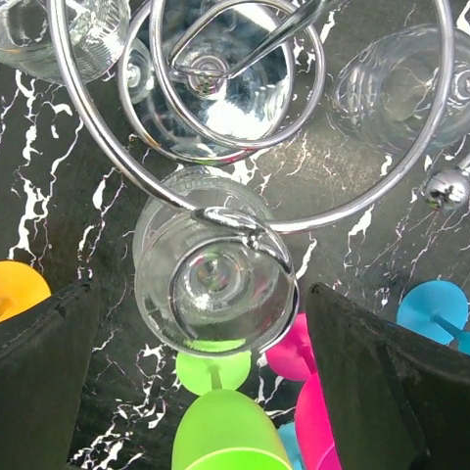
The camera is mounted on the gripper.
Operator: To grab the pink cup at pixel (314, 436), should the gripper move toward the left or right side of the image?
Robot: right
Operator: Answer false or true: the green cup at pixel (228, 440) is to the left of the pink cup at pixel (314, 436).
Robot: true
